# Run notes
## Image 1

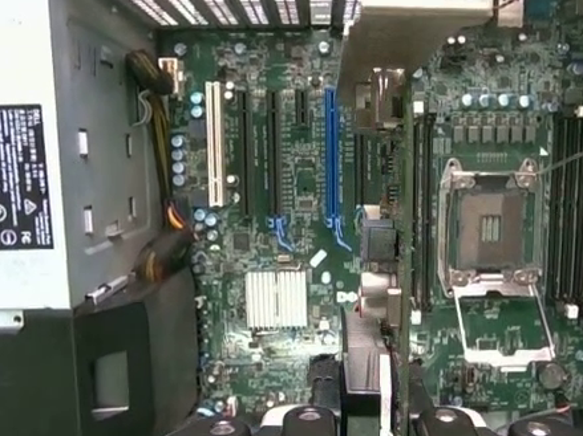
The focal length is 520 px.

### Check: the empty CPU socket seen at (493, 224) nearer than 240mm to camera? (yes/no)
No

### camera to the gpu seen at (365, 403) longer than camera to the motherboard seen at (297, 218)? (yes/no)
No

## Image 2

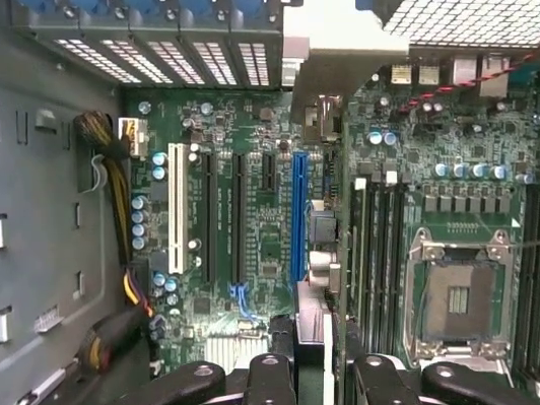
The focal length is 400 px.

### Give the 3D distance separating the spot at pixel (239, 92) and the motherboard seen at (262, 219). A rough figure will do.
87mm

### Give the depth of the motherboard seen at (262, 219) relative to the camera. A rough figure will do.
277mm

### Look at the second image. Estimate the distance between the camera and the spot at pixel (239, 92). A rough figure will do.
273mm

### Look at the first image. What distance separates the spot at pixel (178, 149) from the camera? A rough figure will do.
379mm

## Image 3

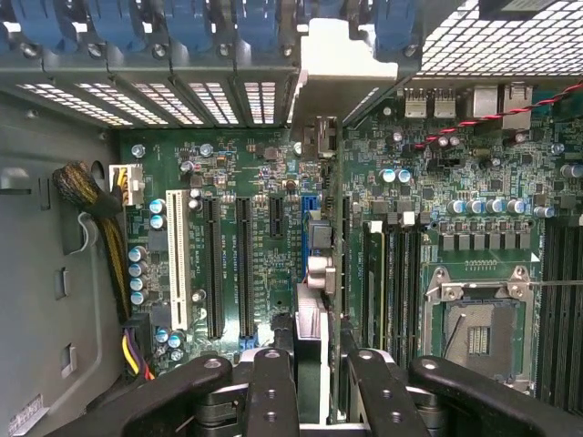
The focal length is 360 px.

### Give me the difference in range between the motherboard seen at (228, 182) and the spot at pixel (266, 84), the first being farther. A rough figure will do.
91mm

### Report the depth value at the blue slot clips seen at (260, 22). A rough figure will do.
103mm

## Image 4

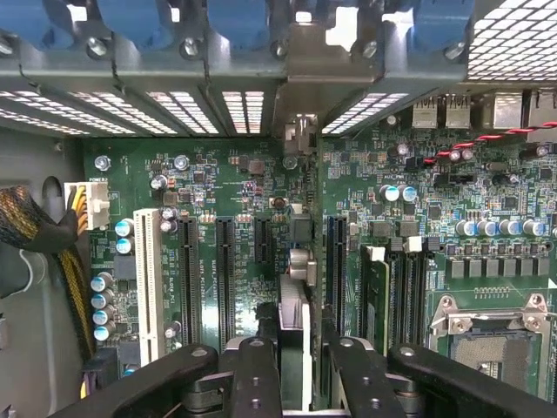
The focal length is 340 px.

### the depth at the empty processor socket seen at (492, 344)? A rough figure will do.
203mm

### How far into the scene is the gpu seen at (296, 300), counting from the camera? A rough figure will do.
135mm

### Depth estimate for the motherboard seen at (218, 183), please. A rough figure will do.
187mm

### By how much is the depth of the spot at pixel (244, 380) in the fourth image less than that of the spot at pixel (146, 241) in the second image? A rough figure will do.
193mm

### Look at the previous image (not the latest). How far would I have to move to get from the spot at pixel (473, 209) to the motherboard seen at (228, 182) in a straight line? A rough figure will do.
156mm

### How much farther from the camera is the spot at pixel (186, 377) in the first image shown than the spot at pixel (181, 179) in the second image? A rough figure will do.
84mm

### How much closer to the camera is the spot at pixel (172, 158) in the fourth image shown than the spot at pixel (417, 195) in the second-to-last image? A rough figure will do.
48mm

